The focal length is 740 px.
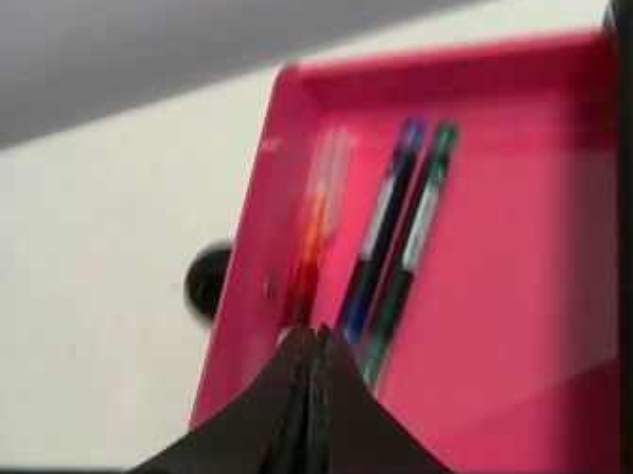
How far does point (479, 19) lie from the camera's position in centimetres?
46.6

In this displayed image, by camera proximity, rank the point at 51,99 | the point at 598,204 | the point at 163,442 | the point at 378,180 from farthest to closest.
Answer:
the point at 51,99 → the point at 163,442 → the point at 378,180 → the point at 598,204

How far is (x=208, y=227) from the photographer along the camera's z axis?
0.426 metres

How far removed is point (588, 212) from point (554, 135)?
0.034 meters

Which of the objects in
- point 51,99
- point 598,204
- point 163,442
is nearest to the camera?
point 598,204

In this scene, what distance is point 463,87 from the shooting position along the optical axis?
0.860 feet

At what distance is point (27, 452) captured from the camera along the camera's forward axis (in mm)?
382

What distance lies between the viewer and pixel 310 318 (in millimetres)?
257

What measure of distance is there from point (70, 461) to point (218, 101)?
0.231 m

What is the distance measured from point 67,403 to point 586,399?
28.1 cm

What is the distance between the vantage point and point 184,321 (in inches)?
15.74

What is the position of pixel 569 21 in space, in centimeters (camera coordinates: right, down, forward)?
(15.4, -13.1, 44.8)

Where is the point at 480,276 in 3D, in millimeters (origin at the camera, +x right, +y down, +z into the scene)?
(54, 13, 241)

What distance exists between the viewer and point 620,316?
172 millimetres

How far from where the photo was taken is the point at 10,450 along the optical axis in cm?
38.4

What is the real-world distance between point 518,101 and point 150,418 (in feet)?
0.787

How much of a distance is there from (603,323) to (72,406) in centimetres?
28.2

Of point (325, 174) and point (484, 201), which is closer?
point (484, 201)

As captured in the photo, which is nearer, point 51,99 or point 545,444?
point 545,444

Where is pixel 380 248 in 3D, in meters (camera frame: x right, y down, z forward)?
(0.022, 0.004, 0.253)

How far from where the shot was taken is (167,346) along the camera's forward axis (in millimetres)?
395

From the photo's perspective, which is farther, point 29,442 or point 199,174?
point 199,174

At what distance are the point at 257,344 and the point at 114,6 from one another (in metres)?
0.308
